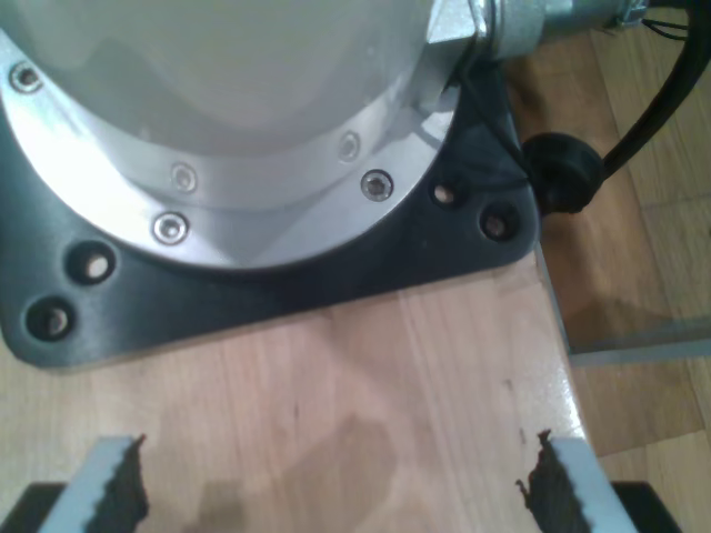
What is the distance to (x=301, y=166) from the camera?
115 millimetres

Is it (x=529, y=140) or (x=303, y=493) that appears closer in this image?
(x=303, y=493)

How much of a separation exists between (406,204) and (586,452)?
80mm

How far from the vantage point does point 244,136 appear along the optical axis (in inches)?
3.84

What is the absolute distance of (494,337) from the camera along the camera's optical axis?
19.8 cm

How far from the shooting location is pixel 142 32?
0.070 meters

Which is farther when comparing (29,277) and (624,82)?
(624,82)

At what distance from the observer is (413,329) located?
0.640ft

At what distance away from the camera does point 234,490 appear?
18.3 cm

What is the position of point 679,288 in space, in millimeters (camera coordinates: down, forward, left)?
(23, 971, -458)

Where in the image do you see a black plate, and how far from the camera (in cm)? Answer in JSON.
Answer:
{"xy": [367, 267], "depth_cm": 17.1}

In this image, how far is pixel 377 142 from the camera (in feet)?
0.406

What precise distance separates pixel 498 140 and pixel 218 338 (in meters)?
0.100

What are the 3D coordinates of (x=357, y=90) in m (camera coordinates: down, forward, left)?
(-0.025, 0.095, 0.000)

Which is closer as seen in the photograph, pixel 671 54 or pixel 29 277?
pixel 29 277

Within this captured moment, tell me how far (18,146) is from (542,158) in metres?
0.144

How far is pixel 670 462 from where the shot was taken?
0.927 meters

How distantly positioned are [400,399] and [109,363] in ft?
0.263
